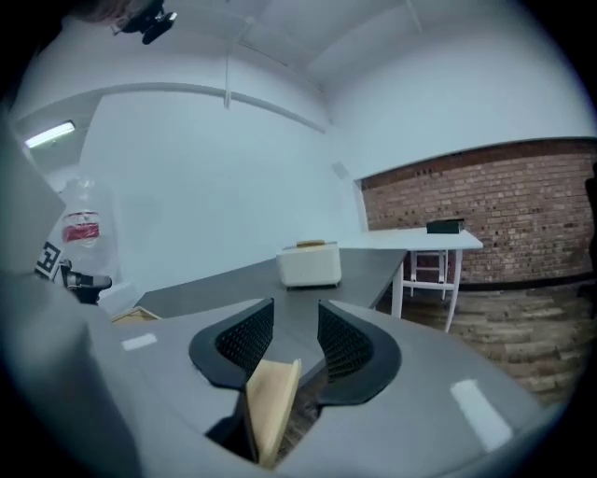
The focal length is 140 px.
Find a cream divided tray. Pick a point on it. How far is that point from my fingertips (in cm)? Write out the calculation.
Where the fingertips would meet: at (290, 302), depth ~ 10.7 cm
Cream divided tray: at (310, 265), depth ~ 41.6 cm
Ahead = object depth - fingertip depth = 41.6 - 10.7 = 30.9 cm
Right of the fingertips ~ 3.9 cm
Down from the fingertips ~ 3.4 cm
Distance = sqrt(ahead**2 + right**2 + down**2) = sqrt(30.9**2 + 3.9**2 + 3.4**2) = 31.3 cm
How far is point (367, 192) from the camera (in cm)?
162.6
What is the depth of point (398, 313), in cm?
66.9
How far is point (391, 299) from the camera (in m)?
1.325
